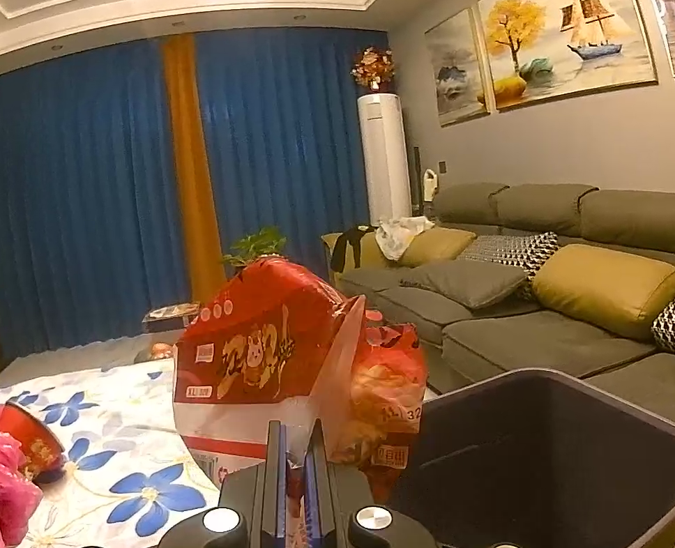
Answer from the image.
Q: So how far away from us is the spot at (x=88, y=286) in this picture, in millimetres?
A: 2920 mm
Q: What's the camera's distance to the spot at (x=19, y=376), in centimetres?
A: 233.6 cm
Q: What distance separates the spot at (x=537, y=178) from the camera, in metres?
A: 2.226 m
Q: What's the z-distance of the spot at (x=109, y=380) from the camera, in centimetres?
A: 58.9 cm
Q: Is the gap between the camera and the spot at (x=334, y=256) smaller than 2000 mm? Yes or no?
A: no
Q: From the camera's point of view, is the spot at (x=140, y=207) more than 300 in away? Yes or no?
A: no
